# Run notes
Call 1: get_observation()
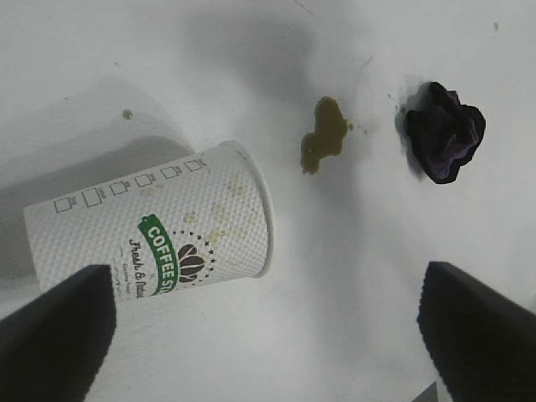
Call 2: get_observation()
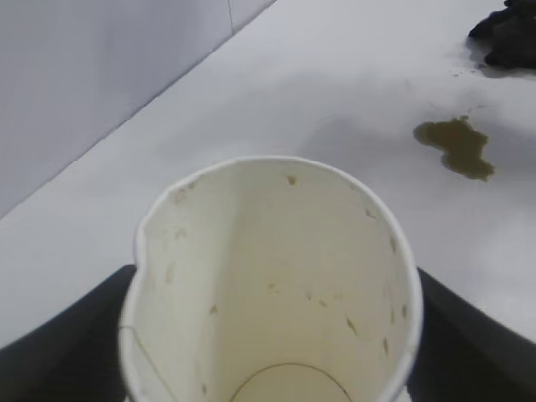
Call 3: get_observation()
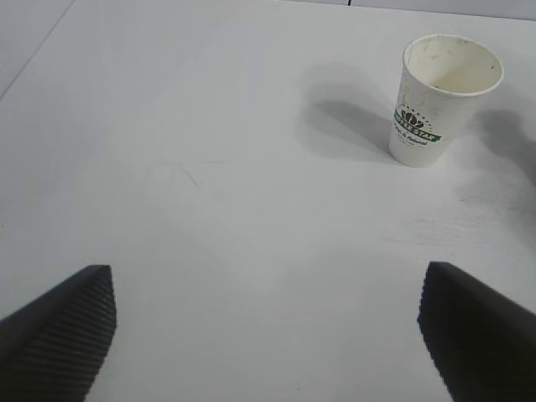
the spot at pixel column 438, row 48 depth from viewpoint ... 437 millimeters
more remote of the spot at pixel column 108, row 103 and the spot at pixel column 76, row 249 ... the spot at pixel column 108, row 103
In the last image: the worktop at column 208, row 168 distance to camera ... 479 millimeters
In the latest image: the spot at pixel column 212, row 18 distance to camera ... 640 millimeters
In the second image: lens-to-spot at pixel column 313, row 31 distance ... 474 millimeters
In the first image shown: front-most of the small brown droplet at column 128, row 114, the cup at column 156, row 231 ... the cup
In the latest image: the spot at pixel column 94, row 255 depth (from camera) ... 416 millimeters
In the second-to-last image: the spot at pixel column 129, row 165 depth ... 366 millimeters
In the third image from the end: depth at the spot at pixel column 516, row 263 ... 637 millimeters
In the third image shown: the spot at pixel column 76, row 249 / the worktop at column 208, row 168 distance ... 153 millimeters
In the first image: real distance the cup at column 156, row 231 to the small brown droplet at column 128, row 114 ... 98 millimeters
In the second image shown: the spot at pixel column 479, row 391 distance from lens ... 77 millimeters
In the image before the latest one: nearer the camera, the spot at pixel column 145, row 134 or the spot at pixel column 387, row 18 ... the spot at pixel column 145, row 134
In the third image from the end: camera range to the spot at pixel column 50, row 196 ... 263 millimeters
